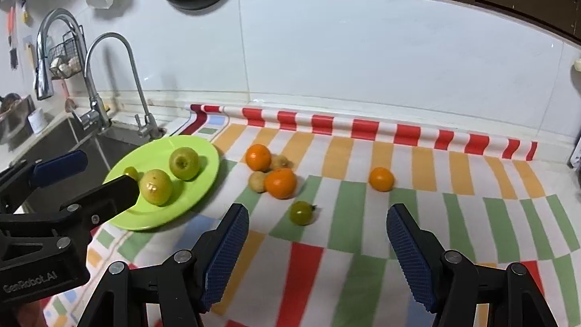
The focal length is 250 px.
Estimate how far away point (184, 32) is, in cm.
42.7
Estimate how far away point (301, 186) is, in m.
0.341
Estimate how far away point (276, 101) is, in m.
0.467
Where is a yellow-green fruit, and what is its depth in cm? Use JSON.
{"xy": [155, 187], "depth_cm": 27.1}
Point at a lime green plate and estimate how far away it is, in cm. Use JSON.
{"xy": [206, 176], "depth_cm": 33.1}
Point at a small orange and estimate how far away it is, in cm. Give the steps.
Pixel: (381, 179)
Edge pixels: (378, 191), (384, 167)
Span in pixels = sqrt((384 - 378)**2 + (191 - 167)**2) = 25 px
Real span ~ 3.3 cm
Distance from the camera = focal length * real span / span in pixels = 250 * 3.3 / 25 = 33.0 cm
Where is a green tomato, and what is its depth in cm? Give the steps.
Pixel: (301, 212)
Edge pixels: (289, 211), (314, 215)
Span in pixels = sqrt((314 - 289)**2 + (215 - 211)**2) = 25 px
Real span ~ 2.9 cm
Distance from the camera = focal length * real span / span in pixels = 250 * 2.9 / 25 = 29.0 cm
